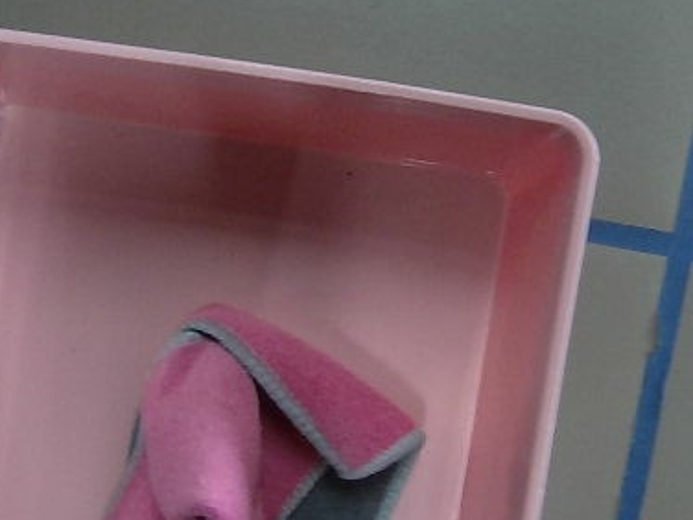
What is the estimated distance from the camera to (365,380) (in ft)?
1.180

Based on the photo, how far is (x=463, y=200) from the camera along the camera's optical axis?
1.169 feet

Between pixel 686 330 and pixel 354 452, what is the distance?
14.9 centimetres

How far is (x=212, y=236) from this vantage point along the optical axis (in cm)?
36.1

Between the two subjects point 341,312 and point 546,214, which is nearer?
point 546,214

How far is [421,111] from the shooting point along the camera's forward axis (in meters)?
0.271

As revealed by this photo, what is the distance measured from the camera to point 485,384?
0.346 metres

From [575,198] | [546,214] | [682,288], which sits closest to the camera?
[575,198]

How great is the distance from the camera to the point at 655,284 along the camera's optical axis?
0.357 m

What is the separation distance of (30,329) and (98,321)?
0.097 feet

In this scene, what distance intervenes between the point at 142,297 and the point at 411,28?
161mm

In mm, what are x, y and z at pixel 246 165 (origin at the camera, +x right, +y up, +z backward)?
(-42, 40, -360)

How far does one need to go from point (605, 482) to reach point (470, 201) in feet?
0.428

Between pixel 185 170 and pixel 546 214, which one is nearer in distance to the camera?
pixel 546 214

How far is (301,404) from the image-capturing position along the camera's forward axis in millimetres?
323

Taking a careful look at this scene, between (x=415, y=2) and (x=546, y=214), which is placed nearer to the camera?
(x=546, y=214)

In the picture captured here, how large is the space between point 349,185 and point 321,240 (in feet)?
0.085

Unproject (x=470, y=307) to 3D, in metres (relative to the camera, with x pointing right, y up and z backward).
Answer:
(0.052, -0.020, -0.357)

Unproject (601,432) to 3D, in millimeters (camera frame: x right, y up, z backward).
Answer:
(107, -72, -358)

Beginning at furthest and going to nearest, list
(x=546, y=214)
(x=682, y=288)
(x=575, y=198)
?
1. (x=682, y=288)
2. (x=546, y=214)
3. (x=575, y=198)

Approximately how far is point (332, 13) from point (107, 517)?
0.771 feet

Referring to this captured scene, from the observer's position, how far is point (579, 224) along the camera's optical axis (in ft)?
0.834

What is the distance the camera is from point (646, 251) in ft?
1.171
